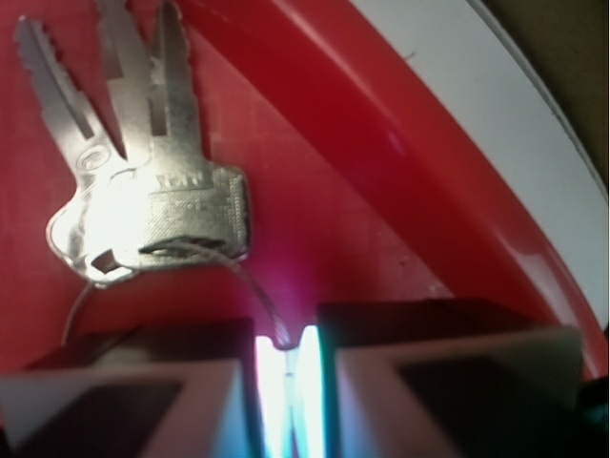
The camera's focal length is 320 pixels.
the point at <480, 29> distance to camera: 3.0 inches.
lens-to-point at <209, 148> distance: 2.5 inches.
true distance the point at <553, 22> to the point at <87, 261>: 4.7 inches.
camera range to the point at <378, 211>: 2.7 inches.
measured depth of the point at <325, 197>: 2.7 inches.
